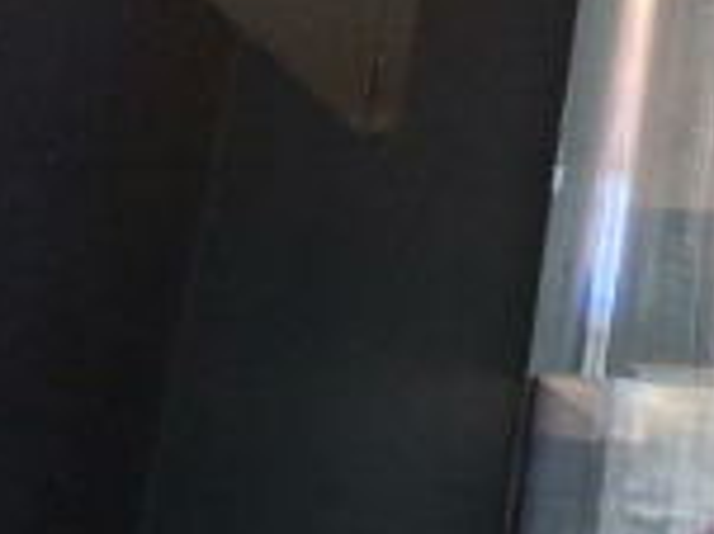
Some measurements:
How far from the camera would you say the point at (456,522) is? Use a full sentence.
The point at (456,522) lies at roughly 249 mm from the camera.
What depth would a depth sensor at the camera report for the point at (357,375)? Use a full sentence.
The camera is separated from the point at (357,375) by 207 mm.
The point at (87,144) is how far from the camera? Use a full sentence.
Relative to the camera, the point at (87,144) sits at a depth of 150 mm.
